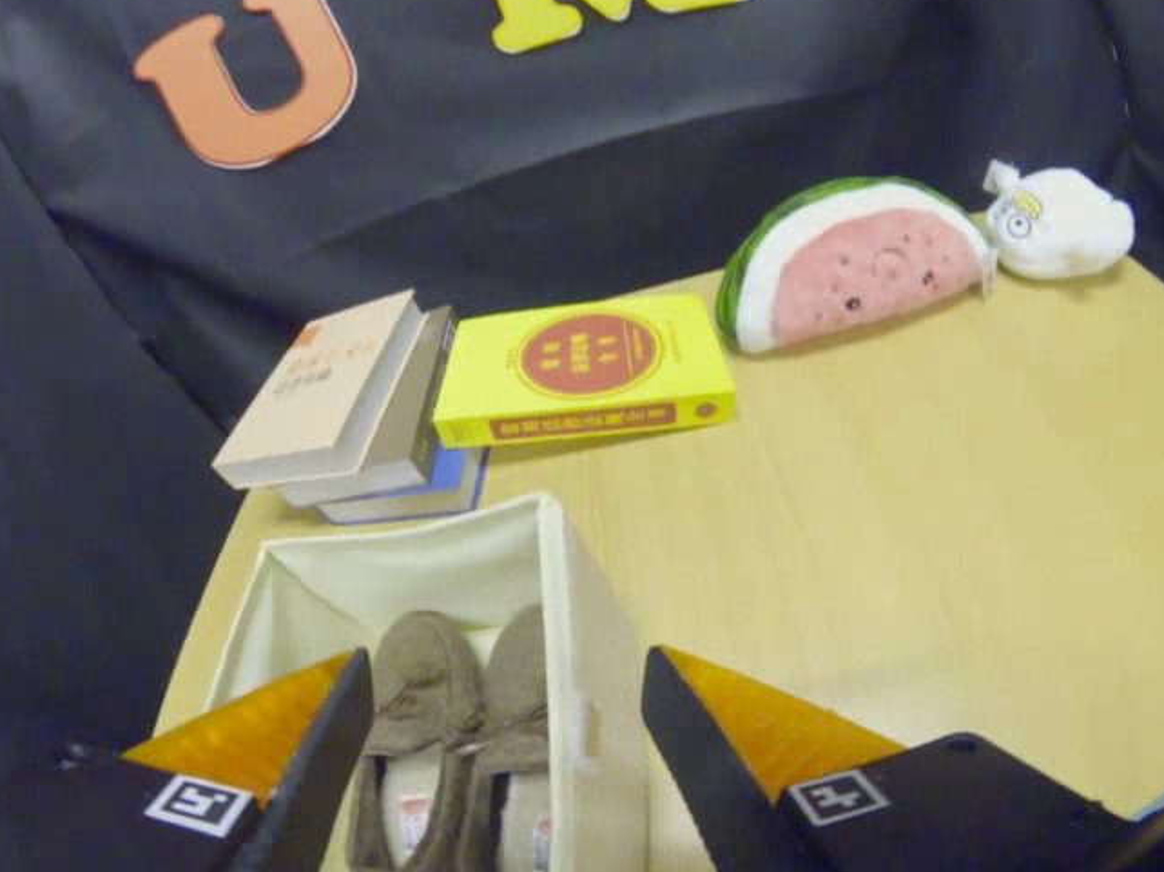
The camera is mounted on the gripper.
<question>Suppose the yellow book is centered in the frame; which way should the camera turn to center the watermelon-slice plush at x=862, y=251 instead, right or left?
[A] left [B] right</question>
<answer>B</answer>
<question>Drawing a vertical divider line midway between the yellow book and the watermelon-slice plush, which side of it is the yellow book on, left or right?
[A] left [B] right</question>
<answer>A</answer>
